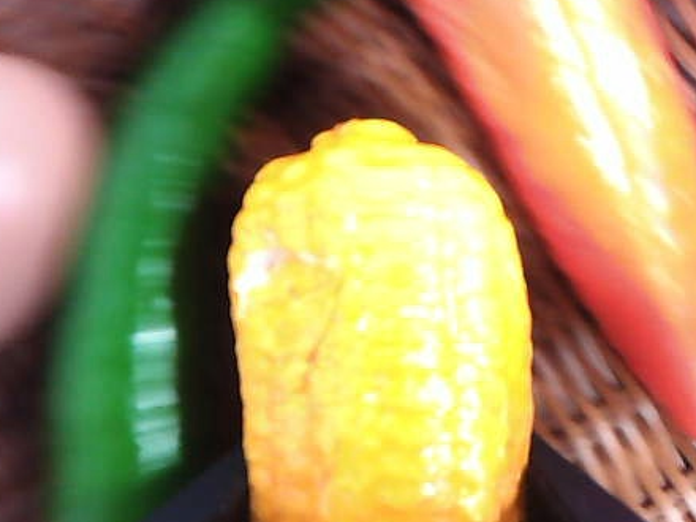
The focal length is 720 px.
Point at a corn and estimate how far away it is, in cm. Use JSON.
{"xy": [383, 393], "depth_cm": 8.8}
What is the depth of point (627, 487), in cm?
15.6
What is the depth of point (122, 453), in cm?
12.1
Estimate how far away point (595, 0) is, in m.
0.114
